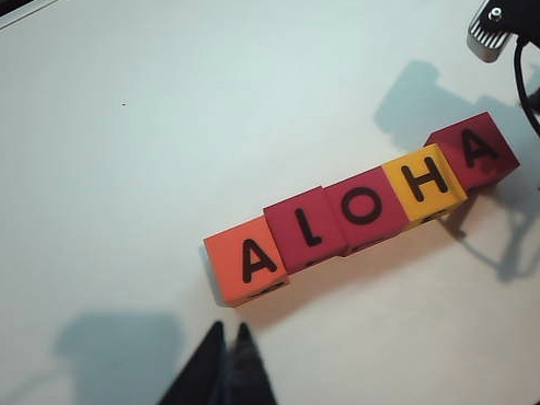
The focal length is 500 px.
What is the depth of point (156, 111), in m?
0.48
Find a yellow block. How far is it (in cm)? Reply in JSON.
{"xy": [427, 188], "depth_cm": 38.6}
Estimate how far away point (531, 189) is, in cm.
43.3
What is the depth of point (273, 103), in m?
0.47
